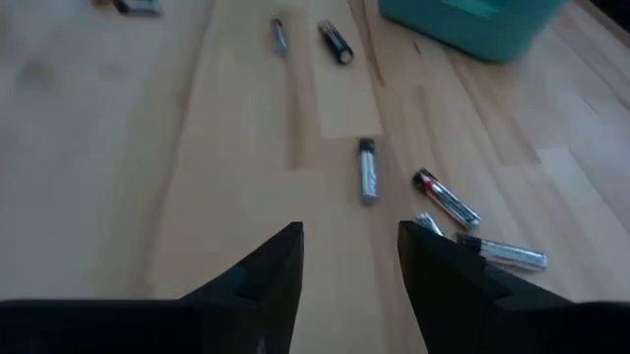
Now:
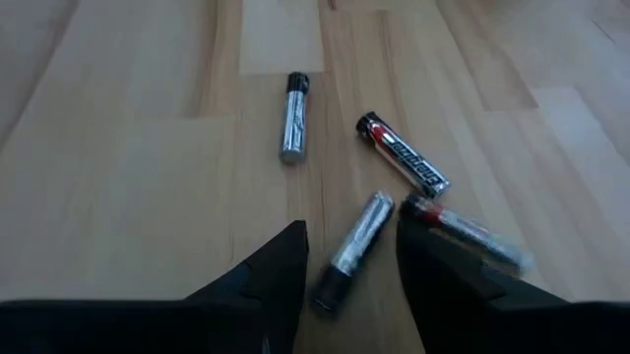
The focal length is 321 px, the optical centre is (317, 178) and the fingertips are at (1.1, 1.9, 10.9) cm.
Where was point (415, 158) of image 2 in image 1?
[457, 202]
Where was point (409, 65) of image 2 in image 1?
[444, 130]
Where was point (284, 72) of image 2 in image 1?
[354, 136]
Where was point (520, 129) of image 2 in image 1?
[529, 179]
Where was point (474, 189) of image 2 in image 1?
[499, 223]
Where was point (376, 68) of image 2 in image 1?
[420, 132]
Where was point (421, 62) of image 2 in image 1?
[453, 128]
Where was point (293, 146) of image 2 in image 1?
[371, 192]
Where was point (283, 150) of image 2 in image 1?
[363, 195]
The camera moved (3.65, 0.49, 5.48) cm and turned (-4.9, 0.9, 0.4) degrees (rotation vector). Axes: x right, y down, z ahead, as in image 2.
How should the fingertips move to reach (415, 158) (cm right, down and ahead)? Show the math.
Same point in image 1: (457, 202)
Lens distortion: small
With the camera's turn undone = (457, 202) rotated by (4.9, -0.9, -0.4) degrees = (451, 173)
Shift in x = 451 - 415 = 36 px
Pixels from centre = 451 - 317 = 134 px
Depth = (focal length * move right - pixels from centre * move ahead) / shift = (321 * 3.65 - 134 * 5.48) / 36 = (1171.65 - 734.32) / 36 = 437.33 / 36 = 12.1 cm
Right of the camera = (x - centre x) * depth / focal length = (415 - 317) * 12.1 / 321 = 3.7 cm
Down from the camera = (y - centre y) * depth / focal length = (158 - 178) * 12.1 / 321 = -0.8 cm
From the fingertips = (right, down, depth) - fingertips = (3.7, -0.8, 12.1) - (1.1, 1.9, 10.9) = (2.6, -2.7, 1.2) cm
Between the fingers? no
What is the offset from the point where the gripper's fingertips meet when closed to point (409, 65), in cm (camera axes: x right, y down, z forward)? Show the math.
Same point in image 1: (444, 130)
Lens distortion: small
With the camera's turn undone = (444, 130) rotated by (4.9, -0.9, -0.4) degrees = (440, 101)
Shift in y = 101 - 65 = 36 px
Pixels from centre = 101 - 178 = -77 px
Depth = (focal length * move down - pixels from centre * move ahead) / shift = (321 * 0.49 - (-77) * 5.48) / 36 = (157.29 - (-421.96)) / 36 = 579.25 / 36 = 16.1 cm
Right of the camera = (x - centre x) * depth / focal length = (409 - 317) * 16.1 / 321 = 4.6 cm
Down from the camera = (y - centre y) * depth / focal length = (65 - 178) * 16.1 / 321 = -5.7 cm
From the fingertips = (right, down, depth) - fingertips = (4.6, -5.7, 16.1) - (1.1, 1.9, 10.9) = (3.5, -7.6, 5.2) cm
Between the fingers? no
